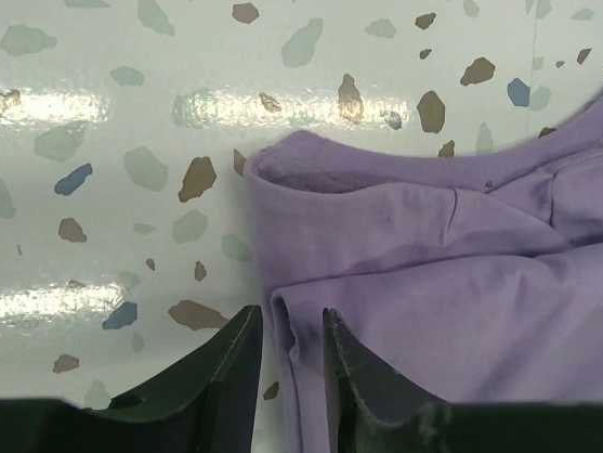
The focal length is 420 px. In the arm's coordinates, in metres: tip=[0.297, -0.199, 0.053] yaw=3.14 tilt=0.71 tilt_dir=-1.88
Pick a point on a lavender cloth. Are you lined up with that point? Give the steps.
Lavender cloth: at (494, 274)
Spot straight below the gripper: (282, 302)
Gap right in the picture ≈ 0.087 m
Gap up in the picture ≈ 0.009 m
Picture right, in the arm's axes = (cos(yaw), sin(yaw)) = (cos(3.14), sin(3.14)) = (-1.000, 0.002)
Picture up, in the arm's axes = (-sin(yaw), cos(yaw)) = (-0.002, -1.000)
Move = gap right × picture right + gap up × picture up = 0.087 × (-1.000, 0.002) + 0.009 × (-0.002, -1.000) = (-0.087, -0.009) m
New position = tip + move = (0.297, -0.199) + (-0.087, -0.009) = (0.210, -0.208) m
Length of the move = √((-0.087)² + (-0.009)²) = 0.087 m
Lined up (within 0.02 m)? 0.087 ≥ 0.02, so no
